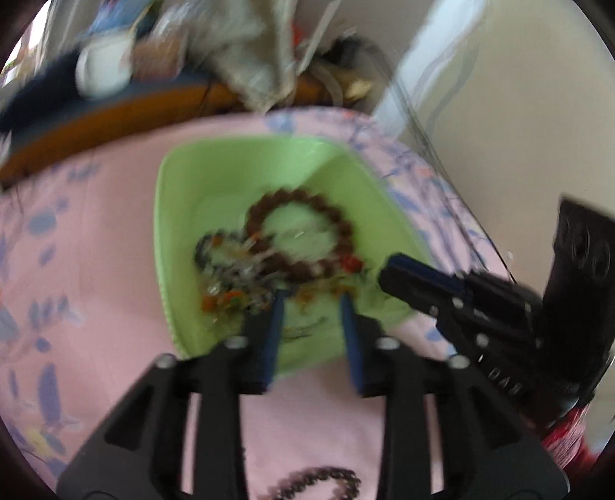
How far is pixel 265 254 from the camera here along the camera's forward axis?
0.162 m

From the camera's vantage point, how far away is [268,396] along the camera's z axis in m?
0.125

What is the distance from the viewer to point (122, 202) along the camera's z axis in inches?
6.50

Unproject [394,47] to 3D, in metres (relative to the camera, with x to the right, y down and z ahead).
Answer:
(0.154, -0.360, 0.306)

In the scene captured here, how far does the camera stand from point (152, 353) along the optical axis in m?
0.114

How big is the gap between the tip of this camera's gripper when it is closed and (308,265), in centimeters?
4.3

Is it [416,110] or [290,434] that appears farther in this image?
[416,110]

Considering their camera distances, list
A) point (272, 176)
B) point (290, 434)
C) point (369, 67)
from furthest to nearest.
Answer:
point (369, 67)
point (272, 176)
point (290, 434)

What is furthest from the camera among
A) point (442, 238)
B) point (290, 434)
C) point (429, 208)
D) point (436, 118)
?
point (436, 118)

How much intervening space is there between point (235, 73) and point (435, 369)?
0.368 meters

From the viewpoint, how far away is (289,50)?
0.770 ft

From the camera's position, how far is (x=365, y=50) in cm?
33.7

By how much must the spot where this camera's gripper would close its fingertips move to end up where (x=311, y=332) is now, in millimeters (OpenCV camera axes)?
(1, 27, 26)

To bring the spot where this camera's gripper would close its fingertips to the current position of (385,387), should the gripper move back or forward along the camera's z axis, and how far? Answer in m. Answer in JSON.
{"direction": "back", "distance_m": 0.068}

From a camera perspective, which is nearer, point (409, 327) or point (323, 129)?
point (409, 327)

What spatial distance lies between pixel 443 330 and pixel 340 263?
9.5 cm

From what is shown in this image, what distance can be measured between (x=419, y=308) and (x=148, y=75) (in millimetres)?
407

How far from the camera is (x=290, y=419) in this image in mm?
120

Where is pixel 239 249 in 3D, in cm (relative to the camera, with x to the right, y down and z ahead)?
(-5.0, 0.4, 16.1)

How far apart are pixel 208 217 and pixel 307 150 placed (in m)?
0.108

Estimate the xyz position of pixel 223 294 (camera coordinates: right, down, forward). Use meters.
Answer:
(-0.053, 0.031, 0.133)

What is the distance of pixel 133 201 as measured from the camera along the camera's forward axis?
170mm

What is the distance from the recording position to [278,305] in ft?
0.353

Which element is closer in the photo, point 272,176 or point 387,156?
point 272,176

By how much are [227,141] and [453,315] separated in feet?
0.636

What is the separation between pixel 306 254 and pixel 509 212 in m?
0.446

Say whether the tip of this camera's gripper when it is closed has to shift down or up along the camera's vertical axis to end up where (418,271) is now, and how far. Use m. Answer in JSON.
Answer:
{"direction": "up", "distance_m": 0.019}
